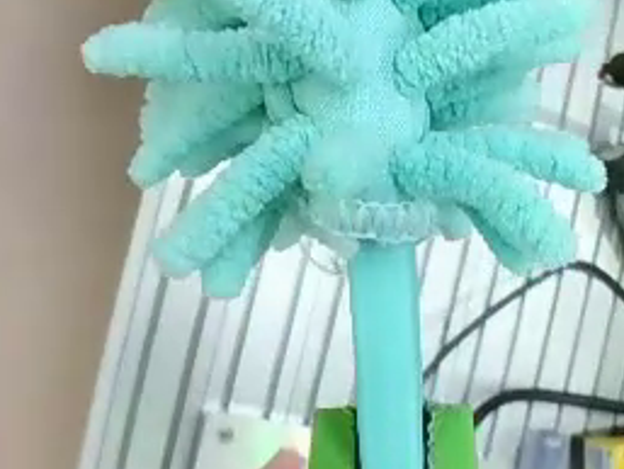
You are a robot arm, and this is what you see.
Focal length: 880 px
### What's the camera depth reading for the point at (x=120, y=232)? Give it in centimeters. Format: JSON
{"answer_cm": 41.7}

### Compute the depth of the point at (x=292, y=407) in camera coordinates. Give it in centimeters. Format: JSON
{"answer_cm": 59.9}

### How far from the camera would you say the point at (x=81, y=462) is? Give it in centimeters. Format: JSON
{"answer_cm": 41.0}

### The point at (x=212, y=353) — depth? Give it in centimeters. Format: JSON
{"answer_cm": 58.1}

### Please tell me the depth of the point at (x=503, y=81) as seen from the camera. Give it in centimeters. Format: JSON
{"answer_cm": 11.9}

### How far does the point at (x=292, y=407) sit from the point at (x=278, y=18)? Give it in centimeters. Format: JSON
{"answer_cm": 51.4}

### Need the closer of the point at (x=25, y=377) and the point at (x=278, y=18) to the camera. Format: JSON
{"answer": "point at (x=278, y=18)"}

